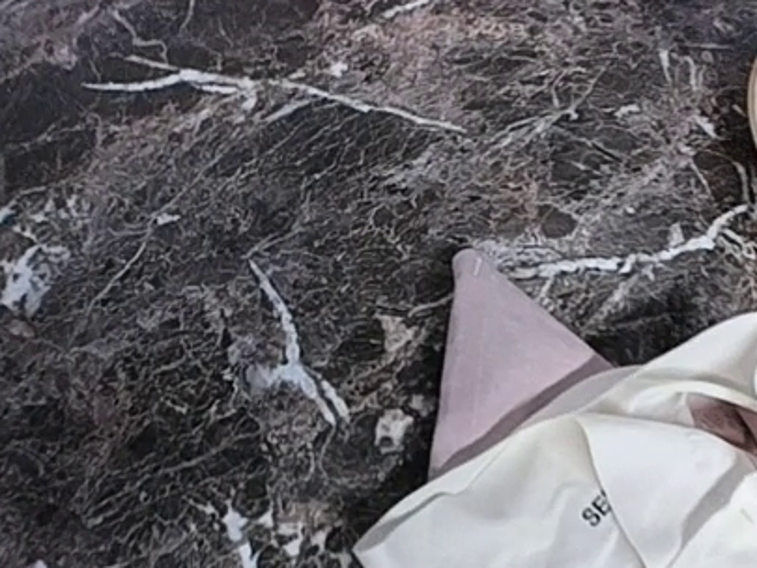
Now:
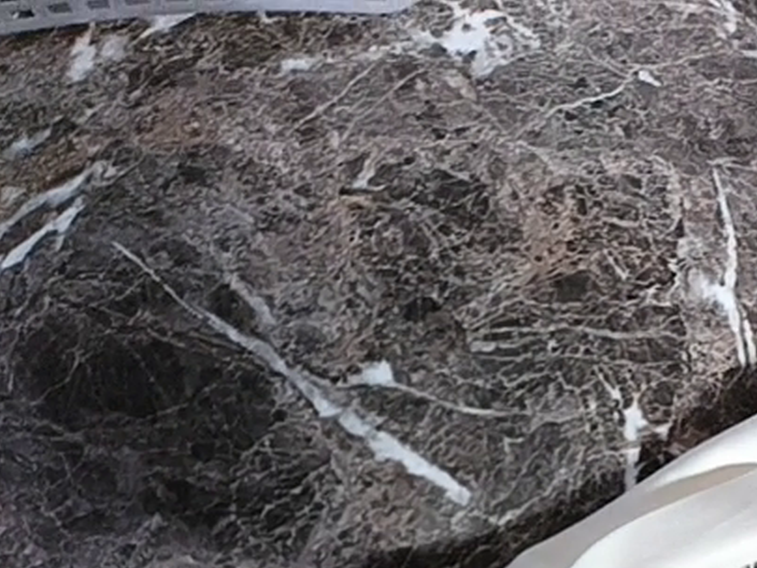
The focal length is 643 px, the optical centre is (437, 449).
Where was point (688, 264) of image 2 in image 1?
[243, 365]
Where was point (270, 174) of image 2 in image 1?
out of view
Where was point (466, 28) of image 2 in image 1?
[15, 278]
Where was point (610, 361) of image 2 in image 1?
[195, 486]
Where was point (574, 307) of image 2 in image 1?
[151, 458]
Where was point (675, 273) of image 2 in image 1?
[232, 380]
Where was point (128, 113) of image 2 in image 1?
out of view
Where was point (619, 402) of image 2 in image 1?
[215, 514]
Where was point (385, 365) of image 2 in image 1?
[40, 562]
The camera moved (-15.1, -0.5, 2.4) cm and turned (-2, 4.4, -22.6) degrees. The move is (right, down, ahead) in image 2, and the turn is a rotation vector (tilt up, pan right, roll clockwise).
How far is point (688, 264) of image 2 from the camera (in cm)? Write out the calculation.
In image 1: (243, 365)
Lens distortion: too large to triangulate
Depth by eye: about 19.4 cm
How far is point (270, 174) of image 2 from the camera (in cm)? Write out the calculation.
In image 1: out of view, so can't triangulate
Depth by eye: about 15.6 cm
